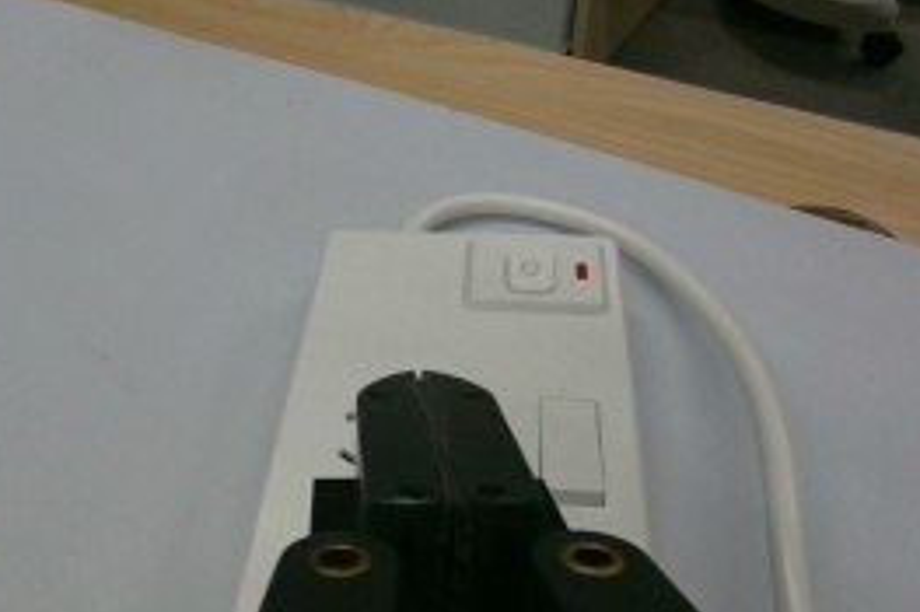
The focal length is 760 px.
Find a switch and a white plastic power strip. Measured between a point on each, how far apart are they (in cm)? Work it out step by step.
Switch: at (571, 449), depth ≈ 17.5 cm
White plastic power strip: at (487, 309), depth ≈ 20.6 cm
Difference across the image ≈ 3.8 cm
Depth difference = 20.6 - 17.5 = 3.1 cm
Distance = √(difference across the image² + depth difference²) = √(3.8² + 3.1²) = 4.9 cm
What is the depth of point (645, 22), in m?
1.661
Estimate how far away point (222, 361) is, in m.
0.238
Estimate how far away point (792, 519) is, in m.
0.166
